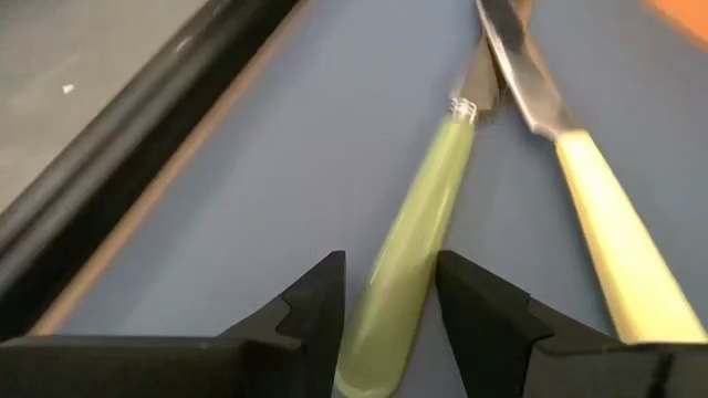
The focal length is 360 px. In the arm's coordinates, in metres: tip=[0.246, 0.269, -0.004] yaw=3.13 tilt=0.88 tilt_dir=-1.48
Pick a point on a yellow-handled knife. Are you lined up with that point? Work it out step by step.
Yellow-handled knife: pixel (608, 231)
Going straight down, the gripper lands at: (390, 265)
Gap right in the picture: about 0.064 m
Gap up in the picture: about 0.006 m
Picture right, in the arm's axes = (cos(yaw), sin(yaw)) = (cos(3.13), sin(3.13)) = (-1.000, 0.012)
Picture up, in the arm's axes = (-sin(yaw), cos(yaw)) = (-0.012, -1.000)
Move = gap right * picture right + gap up * picture up = 0.064 * (-1.000, 0.012) + 0.006 * (-0.012, -1.000) = (-0.064, -0.005) m
Target = tip + move = (0.246, 0.269) + (-0.064, -0.005) = (0.182, 0.264) m
Distance to move = sqrt((-0.064)^2 + (-0.005)^2) = 0.064 m
Lined up (within 0.02 m)? 0.064 >= 0.02, so no
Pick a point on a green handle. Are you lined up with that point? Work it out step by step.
Green handle: pixel (381, 321)
Going straight down, the gripper lands at: (390, 265)
Gap right in the picture: about -0.003 m
Gap up in the picture: about -0.017 m
Picture right, in the arm's axes = (cos(yaw), sin(yaw)) = (cos(3.13), sin(3.13)) = (-1.000, 0.012)
Picture up, in the arm's axes = (-sin(yaw), cos(yaw)) = (-0.012, -1.000)
Move = gap right * picture right + gap up * picture up = -0.003 * (-1.000, 0.012) + (-0.017) * (-0.012, -1.000) = (0.003, 0.017) m
Target = tip + move = (0.246, 0.269) + (0.003, 0.017) = (0.249, 0.286) m
Distance to move = sqrt(0.003^2 + 0.017^2) = 0.017 m
Lined up (within 0.02 m)? 0.017 < 0.02, so yes
